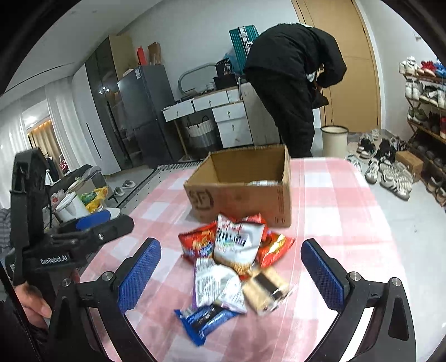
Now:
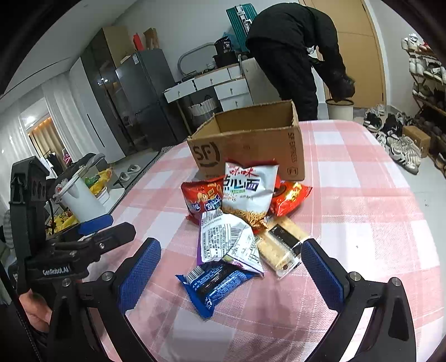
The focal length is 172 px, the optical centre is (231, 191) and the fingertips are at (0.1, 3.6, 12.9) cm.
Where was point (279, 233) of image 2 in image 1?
[262, 280]
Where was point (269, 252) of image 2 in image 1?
[252, 295]
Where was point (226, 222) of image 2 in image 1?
[216, 274]
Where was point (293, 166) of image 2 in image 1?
[280, 216]
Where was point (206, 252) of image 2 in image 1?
[200, 298]
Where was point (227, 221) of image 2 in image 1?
[217, 272]
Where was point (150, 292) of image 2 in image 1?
[150, 318]
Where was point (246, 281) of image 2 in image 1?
[232, 318]
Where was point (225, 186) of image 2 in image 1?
[217, 238]
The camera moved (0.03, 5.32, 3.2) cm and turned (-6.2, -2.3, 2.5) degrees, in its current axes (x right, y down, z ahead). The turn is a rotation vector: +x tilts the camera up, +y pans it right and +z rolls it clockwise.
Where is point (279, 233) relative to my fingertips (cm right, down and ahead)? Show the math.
Same point in image 1: (262, 280)
Lens distortion: too large to triangulate
Depth ≈ 21.9 cm
Right of the camera ≈ 6.5 cm
Down from the camera ≈ 5.6 cm
Offset = (right, down, depth) - fingertips = (6.5, 5.6, 21.9) - (0.1, 3.6, 12.9) = (6.4, 2.0, 9.0) cm
Between the fingers? no
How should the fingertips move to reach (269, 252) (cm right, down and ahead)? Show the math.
Same point in image 1: (252, 295)
Lens distortion: too large to triangulate
Depth ≈ 20.4 cm
Right of the camera ≈ 4.8 cm
Down from the camera ≈ 7.7 cm
Offset = (right, down, depth) - fingertips = (4.8, 7.7, 20.4) - (0.1, 3.6, 12.9) = (4.7, 4.1, 7.5) cm
Between the fingers? no
